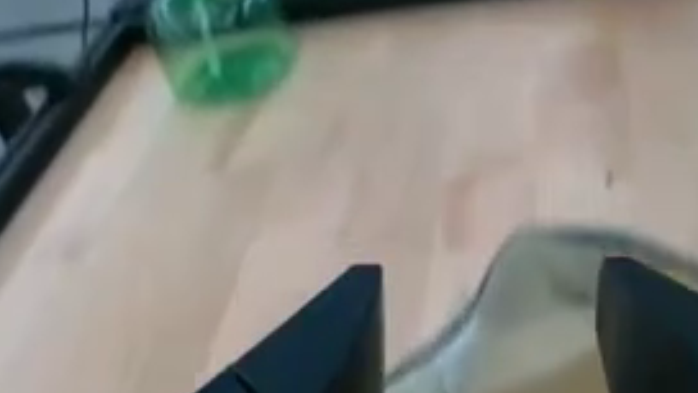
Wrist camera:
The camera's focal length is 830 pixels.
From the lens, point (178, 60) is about 53.4 cm away.
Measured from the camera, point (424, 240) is 39.8 cm away.
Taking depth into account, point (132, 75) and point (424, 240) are 30.1 cm apart.
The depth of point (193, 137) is 52.0 cm.
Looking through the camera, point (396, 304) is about 37.1 cm away.
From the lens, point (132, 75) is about 60.5 cm away.
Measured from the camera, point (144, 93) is 58.0 cm away.
